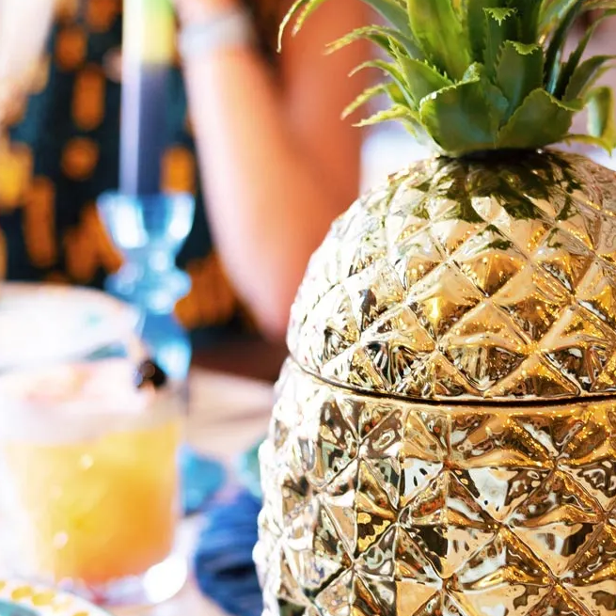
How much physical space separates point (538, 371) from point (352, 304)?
0.08 meters

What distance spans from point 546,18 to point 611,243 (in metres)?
0.09

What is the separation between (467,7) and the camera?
0.45 m

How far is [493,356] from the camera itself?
1.41ft

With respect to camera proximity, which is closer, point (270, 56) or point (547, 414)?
point (547, 414)

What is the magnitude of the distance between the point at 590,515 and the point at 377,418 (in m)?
0.08

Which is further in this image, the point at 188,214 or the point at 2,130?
the point at 2,130

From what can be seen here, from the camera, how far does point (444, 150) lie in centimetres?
48

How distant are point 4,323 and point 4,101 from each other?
104 cm

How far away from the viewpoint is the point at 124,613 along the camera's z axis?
0.71 metres

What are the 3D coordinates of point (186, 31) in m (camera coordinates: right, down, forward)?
(-0.20, -0.45, 2.00)

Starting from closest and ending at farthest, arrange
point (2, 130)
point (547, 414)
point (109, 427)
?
1. point (547, 414)
2. point (109, 427)
3. point (2, 130)

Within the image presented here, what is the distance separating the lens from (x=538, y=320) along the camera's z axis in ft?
1.42

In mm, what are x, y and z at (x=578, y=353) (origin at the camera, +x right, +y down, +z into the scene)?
(97, 16, 430)

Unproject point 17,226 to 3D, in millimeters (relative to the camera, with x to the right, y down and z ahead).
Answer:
(-509, -142, 2119)

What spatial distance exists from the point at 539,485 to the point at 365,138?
197cm

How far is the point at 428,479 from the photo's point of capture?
43cm

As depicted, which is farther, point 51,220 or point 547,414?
point 51,220

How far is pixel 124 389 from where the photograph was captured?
78 cm

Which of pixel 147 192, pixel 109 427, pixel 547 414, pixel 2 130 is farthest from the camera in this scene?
pixel 2 130

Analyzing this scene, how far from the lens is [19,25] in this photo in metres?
2.12

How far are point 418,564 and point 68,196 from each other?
1825 millimetres

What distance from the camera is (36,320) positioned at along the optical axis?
1.18 meters
